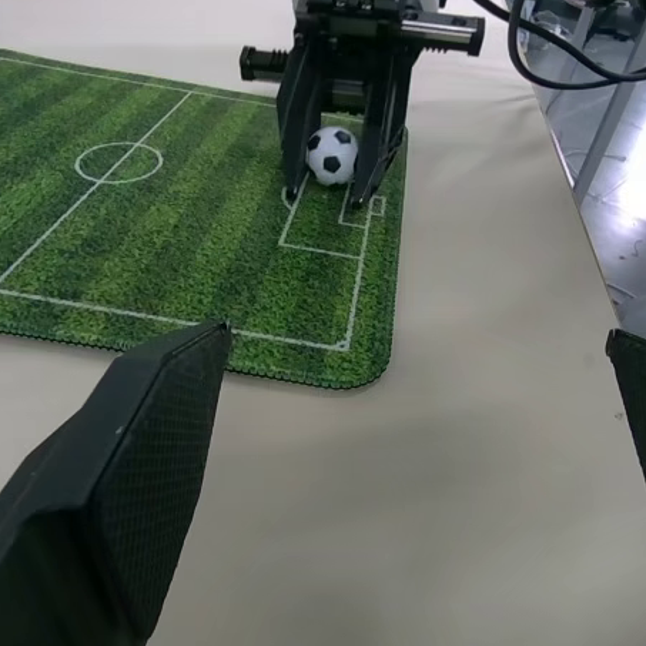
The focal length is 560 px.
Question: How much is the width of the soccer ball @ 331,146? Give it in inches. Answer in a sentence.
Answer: Edge to edge, the soccer ball @ 331,146 spans 0.8 in.

